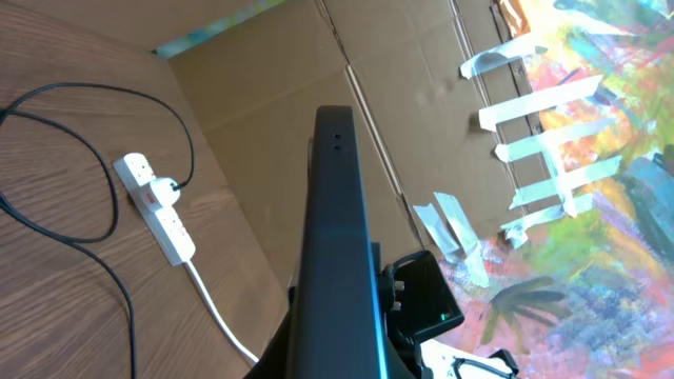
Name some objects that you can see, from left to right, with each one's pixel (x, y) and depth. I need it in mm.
white power strip: [134, 170]; 568 mm
cardboard sheet: [256, 88]; 940 mm
cardboard sheet: [405, 58]; 904 mm
colorful painting: [590, 294]; 1032 mm

